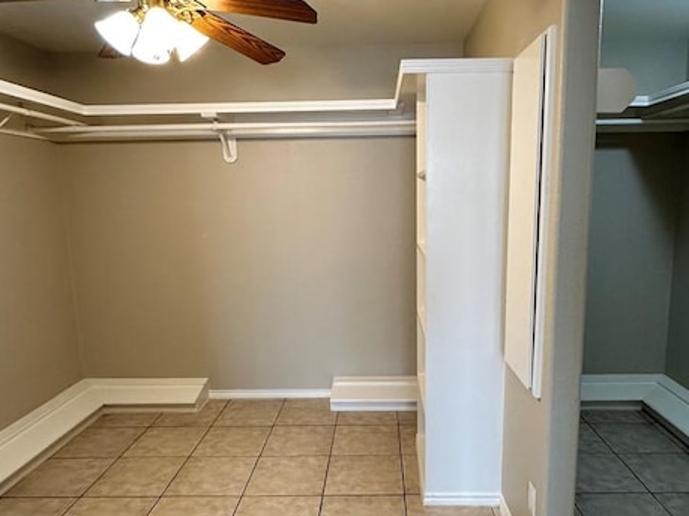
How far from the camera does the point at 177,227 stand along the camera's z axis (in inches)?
140

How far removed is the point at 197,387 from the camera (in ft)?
11.9

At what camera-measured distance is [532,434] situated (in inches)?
72.9

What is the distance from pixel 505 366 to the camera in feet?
7.32

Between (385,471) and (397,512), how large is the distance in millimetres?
362

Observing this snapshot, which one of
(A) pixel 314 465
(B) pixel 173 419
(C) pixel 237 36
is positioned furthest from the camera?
(B) pixel 173 419

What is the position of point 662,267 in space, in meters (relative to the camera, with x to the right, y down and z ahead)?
(2.17, 0.07, 3.25)

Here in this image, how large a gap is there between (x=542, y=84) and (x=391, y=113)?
163cm

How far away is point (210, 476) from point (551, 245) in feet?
7.16

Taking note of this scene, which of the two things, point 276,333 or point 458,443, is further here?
point 276,333

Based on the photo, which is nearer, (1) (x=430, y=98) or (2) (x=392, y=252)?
(1) (x=430, y=98)

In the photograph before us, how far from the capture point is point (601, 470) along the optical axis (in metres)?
2.60

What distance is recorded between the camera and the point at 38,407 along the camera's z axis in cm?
323

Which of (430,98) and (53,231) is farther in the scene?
(53,231)

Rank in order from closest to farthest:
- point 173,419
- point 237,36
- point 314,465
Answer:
point 237,36
point 314,465
point 173,419

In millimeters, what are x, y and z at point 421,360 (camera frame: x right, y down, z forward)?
(424, 567, 2688)

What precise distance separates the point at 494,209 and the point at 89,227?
9.23 ft

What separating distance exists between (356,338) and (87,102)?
95.5 inches

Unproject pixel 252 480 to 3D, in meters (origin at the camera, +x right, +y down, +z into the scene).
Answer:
(-0.49, 1.20, 2.66)

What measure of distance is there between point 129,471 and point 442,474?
1.74 meters

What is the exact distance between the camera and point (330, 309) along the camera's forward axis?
11.8ft

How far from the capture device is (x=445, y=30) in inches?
121

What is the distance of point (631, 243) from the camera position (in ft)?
10.7
